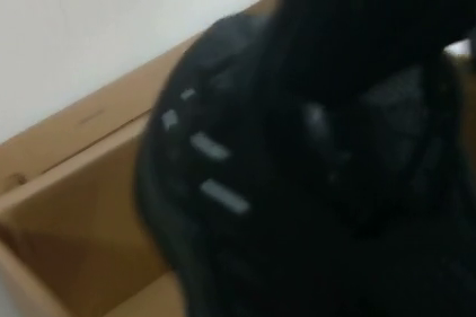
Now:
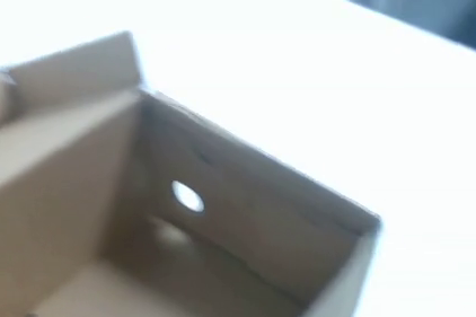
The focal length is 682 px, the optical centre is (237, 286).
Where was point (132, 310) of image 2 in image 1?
hidden
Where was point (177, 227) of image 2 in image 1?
hidden
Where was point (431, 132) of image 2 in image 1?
out of view
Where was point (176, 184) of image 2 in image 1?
hidden
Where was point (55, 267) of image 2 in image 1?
hidden
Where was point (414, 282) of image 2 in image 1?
out of view
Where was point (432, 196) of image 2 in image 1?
out of view
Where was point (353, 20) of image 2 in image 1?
out of view
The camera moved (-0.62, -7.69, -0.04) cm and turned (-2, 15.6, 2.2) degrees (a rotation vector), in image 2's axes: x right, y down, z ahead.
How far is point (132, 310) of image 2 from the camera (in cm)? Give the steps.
Match in image 1: hidden, so can't triangulate
Depth ≈ 53.9 cm
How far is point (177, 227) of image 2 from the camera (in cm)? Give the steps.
Match in image 1: hidden, so can't triangulate
Depth ≈ 59.6 cm
